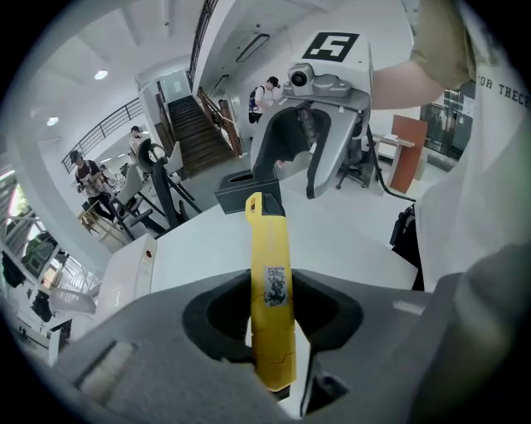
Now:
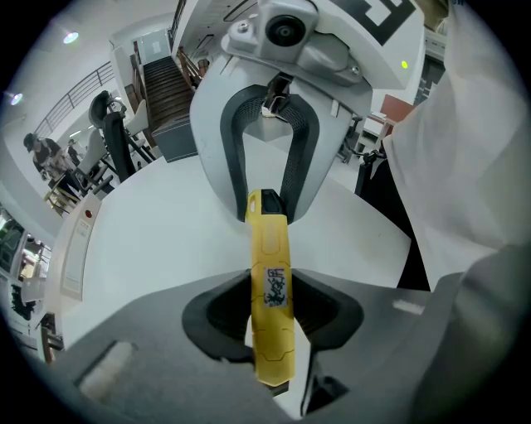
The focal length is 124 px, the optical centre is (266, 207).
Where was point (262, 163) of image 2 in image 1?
[308, 220]
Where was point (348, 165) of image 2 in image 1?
[368, 189]
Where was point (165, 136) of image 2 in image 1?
[225, 195]
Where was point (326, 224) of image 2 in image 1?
[358, 267]
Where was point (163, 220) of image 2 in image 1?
[240, 268]
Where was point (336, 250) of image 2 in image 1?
[365, 283]
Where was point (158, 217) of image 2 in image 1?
[234, 265]
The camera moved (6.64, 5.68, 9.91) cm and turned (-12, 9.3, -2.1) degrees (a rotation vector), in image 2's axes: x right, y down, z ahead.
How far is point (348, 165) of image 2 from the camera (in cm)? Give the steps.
Same point in image 1: (368, 189)
Lens distortion: too large to triangulate
Depth by eye ≈ 154.8 cm
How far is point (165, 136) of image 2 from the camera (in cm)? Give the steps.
Same point in image 1: (225, 195)
Lens distortion: too large to triangulate
Depth by eye ≈ 22.5 cm
